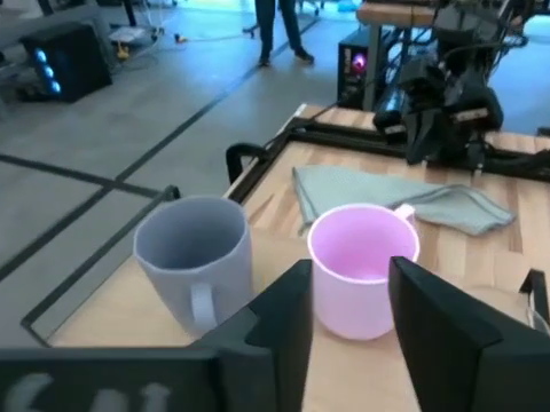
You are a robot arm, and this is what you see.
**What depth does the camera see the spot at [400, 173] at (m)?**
0.74 m

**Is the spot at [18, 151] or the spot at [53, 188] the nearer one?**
the spot at [53, 188]

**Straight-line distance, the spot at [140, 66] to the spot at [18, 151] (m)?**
1.55 m

